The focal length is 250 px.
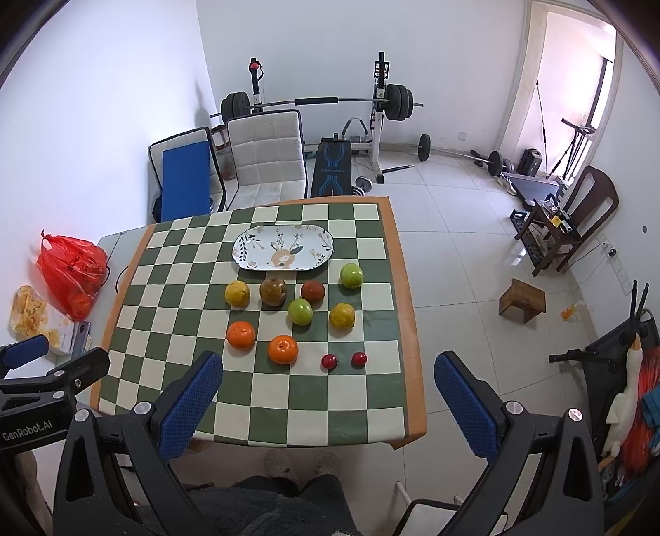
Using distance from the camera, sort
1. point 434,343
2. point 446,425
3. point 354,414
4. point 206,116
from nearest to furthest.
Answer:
1. point 354,414
2. point 446,425
3. point 434,343
4. point 206,116

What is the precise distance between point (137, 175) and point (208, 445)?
1.476 m

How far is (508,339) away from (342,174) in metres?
1.637

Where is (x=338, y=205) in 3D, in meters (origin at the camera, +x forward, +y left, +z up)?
(0.795, -0.034, 0.241)

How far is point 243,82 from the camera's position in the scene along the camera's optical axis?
1.693m

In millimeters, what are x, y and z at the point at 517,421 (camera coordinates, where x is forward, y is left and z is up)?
(58, -64, -48)

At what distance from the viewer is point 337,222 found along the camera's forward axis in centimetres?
74.9

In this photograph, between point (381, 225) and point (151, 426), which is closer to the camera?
point (151, 426)

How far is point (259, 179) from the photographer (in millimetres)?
1353

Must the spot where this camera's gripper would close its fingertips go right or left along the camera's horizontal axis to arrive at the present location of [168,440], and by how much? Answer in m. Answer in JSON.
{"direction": "left", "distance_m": 0.055}

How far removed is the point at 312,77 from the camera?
1.695 m

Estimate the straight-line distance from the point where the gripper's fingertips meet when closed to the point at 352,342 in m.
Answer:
0.434

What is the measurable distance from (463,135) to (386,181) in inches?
46.67

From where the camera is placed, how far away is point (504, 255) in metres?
1.590

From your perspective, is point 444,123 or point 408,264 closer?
point 408,264

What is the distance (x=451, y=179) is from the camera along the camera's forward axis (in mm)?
2106

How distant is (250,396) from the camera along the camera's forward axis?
48.3 centimetres

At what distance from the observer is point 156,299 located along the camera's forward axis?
2.024 ft

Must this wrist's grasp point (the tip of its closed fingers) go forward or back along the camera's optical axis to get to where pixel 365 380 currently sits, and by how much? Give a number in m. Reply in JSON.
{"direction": "forward", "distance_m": 0.371}

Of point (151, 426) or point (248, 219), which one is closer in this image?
point (151, 426)

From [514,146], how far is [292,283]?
305.2 centimetres

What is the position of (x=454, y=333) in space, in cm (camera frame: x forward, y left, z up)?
(128.9, -71.2, -30.1)

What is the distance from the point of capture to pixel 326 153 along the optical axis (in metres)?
1.960

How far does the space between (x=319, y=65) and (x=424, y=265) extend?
186.8cm

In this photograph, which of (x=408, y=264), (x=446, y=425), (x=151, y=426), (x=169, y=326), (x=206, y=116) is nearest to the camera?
(x=151, y=426)

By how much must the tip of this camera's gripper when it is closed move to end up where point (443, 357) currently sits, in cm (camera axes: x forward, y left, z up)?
(-2.5, -5.1, 0.1)

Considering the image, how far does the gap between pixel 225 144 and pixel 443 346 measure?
2.300 meters
